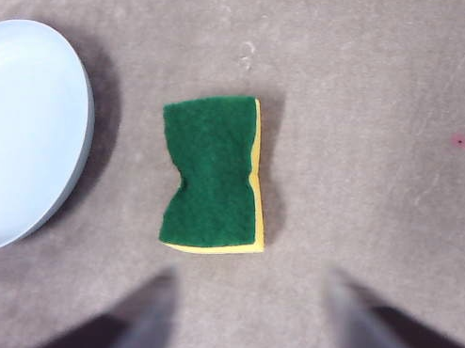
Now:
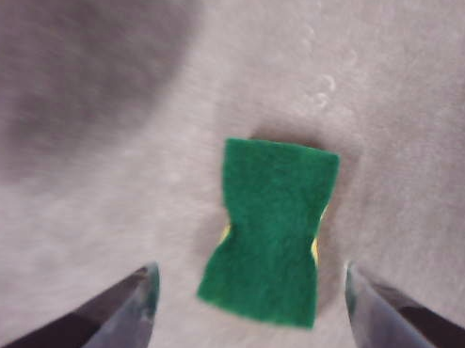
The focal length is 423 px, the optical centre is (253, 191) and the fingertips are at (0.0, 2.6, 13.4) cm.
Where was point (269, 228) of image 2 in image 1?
[206, 168]
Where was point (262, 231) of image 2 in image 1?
[201, 172]
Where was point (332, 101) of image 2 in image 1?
[255, 61]
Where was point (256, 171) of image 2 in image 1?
[188, 125]
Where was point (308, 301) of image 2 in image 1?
[247, 219]
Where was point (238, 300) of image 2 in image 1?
[191, 233]
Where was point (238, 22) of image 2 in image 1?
[169, 18]
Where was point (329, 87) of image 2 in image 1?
[251, 51]
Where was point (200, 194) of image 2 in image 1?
[161, 165]
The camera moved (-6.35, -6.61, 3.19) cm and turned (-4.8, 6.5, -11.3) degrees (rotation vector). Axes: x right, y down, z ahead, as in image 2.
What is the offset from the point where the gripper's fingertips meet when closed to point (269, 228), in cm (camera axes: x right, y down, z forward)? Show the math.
Same point in image 1: (206, 168)
Lens distortion: small
Without the rotation = (206, 168) rotated by (4.8, -6.5, 11.3) degrees = (165, 118)
Shift in y = 118 − 228 = -110 px
Pixels from centre = 118 − 191 = -73 px
Depth = (focal length × move down − pixels from centre × move ahead) ÷ shift = (423 × (-6.61) − (-73) × 3.19) ÷ (-110) = (-2796.03 − (-232.87)) ÷ (-110) = -2563.16 ÷ (-110) = 23.3 cm
Right of the camera = (x − centre x) × depth ÷ focal length = (269 − 253) × 23.3 ÷ 423 = 0.9 cm
Down from the camera = (y − centre y) × depth ÷ focal length = (228 − 191) × 23.3 ÷ 423 = 2.0 cm
From the fingertips = (right, down, depth) − fingertips = (0.9, 2.0, 23.3) − (0.0, 2.6, 13.4) = (0.9, -0.6, 9.9) cm
Would closing now pinch that exact spot? no
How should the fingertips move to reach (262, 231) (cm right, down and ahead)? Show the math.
Same point in image 1: (201, 172)
Lens distortion: small
Without the rotation = (201, 172) rotated by (4.8, -6.5, 11.3) degrees = (159, 121)
Shift in y = 121 − 231 = -110 px
Pixels from centre = 121 − 191 = -70 px
Depth = (focal length × move down − pixels from centre × move ahead) ÷ shift = (423 × (-6.61) − (-70) × 3.19) ÷ (-110) = (-2796.03 − (-223.3)) ÷ (-110) = -2572.73 ÷ (-110) = 23.4 cm
Right of the camera = (x − centre x) × depth ÷ focal length = (262 − 253) × 23.4 ÷ 423 = 0.5 cm
Down from the camera = (y − centre y) × depth ÷ focal length = (231 − 191) × 23.4 ÷ 423 = 2.2 cm
From the fingertips = (right, down, depth) − fingertips = (0.5, 2.2, 23.4) − (0.0, 2.6, 13.4) = (0.5, -0.4, 10.0) cm
Would closing now pinch that exact spot? no
